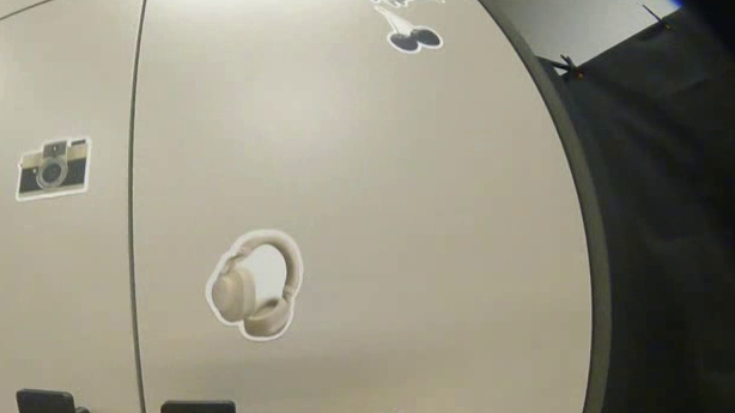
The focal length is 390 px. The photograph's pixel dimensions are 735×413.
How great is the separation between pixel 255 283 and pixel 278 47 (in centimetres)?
16.0

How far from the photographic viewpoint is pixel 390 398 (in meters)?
0.166

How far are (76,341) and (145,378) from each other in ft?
0.145

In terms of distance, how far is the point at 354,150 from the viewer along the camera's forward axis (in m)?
0.200

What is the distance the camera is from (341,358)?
0.545ft

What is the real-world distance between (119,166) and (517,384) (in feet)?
0.831

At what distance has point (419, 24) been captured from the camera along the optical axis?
0.812ft

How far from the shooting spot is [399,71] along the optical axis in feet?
0.739

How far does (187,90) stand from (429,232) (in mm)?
155

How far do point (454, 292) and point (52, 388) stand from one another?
0.219 metres

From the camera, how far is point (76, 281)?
0.146 m

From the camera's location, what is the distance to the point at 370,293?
17.8 centimetres

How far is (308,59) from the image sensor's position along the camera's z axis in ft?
0.706

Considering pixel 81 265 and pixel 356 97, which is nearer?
pixel 81 265

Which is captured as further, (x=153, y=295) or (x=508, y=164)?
(x=508, y=164)

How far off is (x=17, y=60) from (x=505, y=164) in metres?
0.334

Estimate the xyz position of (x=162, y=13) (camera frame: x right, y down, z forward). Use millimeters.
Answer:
(-119, -163, 211)

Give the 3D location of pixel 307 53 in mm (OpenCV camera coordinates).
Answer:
(-27, -106, 217)

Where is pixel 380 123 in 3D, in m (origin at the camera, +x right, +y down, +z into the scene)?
(0.009, -0.051, 0.208)

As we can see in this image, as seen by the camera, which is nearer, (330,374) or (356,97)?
(330,374)

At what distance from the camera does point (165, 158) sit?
177 millimetres
